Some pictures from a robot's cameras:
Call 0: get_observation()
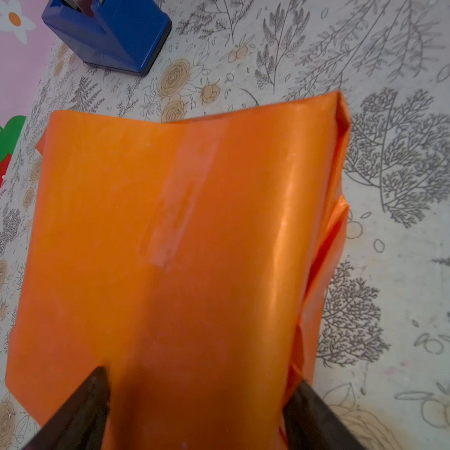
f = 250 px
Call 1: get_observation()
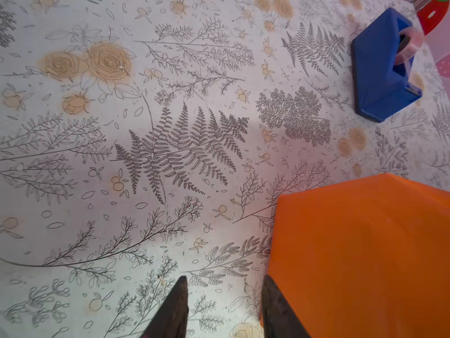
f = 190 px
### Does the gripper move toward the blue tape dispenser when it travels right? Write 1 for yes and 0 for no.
1

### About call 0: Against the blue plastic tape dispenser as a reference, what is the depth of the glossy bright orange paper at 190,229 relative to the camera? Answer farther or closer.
closer

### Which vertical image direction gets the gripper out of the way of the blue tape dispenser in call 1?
down

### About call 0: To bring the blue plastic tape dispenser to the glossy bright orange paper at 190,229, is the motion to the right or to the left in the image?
right

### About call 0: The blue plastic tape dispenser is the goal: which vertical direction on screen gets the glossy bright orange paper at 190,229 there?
up

